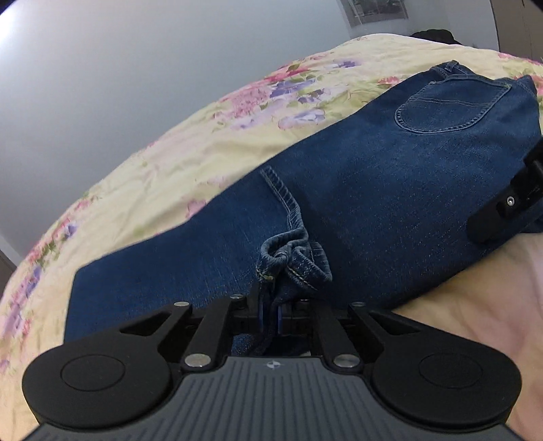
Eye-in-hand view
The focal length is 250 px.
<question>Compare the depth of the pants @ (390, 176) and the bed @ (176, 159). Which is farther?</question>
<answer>The bed, by depth.</answer>
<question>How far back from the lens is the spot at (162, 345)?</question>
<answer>It's 6.6 centimeters away.</answer>
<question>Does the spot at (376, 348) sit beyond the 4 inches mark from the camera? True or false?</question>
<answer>false</answer>
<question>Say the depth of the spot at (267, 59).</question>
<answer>The spot at (267, 59) sits about 156.7 centimeters away.</answer>
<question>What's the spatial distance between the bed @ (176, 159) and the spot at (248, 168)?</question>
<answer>The distance is about 22.8 centimeters.</answer>
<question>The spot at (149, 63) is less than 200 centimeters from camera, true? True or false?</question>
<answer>true</answer>
